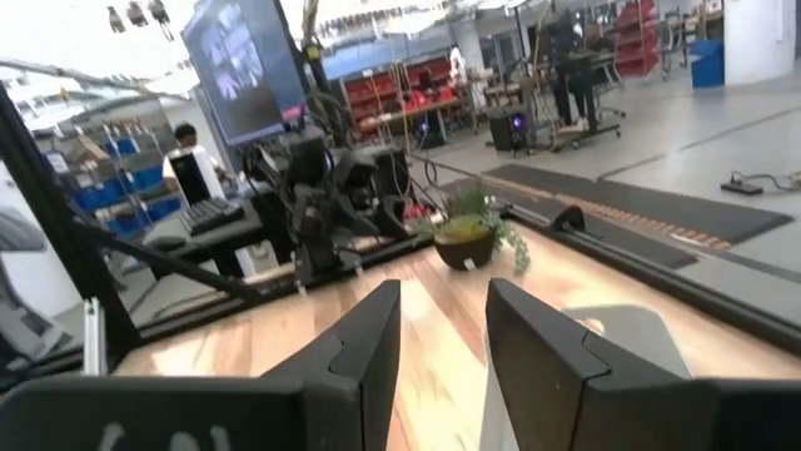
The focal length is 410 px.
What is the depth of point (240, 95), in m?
1.203
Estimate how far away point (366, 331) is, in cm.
7.3
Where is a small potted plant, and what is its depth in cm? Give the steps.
Pixel: (471, 232)
Endpoints: (446, 264), (501, 221)
Apparent span = √((501 - 446)² + (264 - 221)²) = 70 px
Real span ≈ 11.2 cm
Depth = focal length × real span / apparent span = 410 × 11.2 / 70 = 65.6 cm
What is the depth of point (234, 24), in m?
1.055
